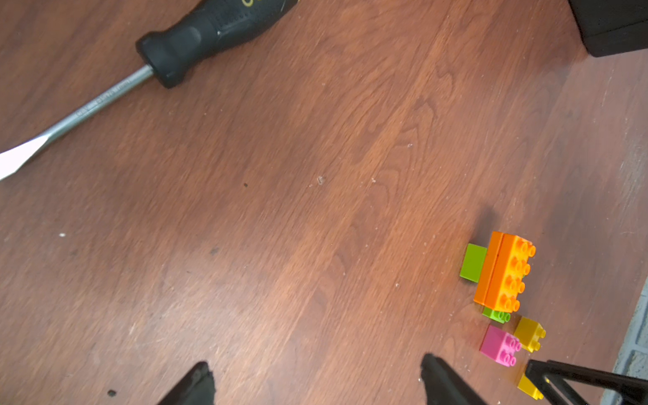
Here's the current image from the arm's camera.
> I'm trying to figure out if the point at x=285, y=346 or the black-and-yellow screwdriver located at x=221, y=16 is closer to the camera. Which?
The black-and-yellow screwdriver located at x=221, y=16
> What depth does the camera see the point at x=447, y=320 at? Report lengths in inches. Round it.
11 inches
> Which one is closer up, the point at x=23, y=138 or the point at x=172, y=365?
The point at x=23, y=138
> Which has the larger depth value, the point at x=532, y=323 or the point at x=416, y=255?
The point at x=532, y=323
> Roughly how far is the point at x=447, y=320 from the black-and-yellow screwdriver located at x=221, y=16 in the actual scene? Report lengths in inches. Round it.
11 inches
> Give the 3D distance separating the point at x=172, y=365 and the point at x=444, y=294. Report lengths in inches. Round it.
9 inches
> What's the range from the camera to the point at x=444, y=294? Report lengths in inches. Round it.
11 inches
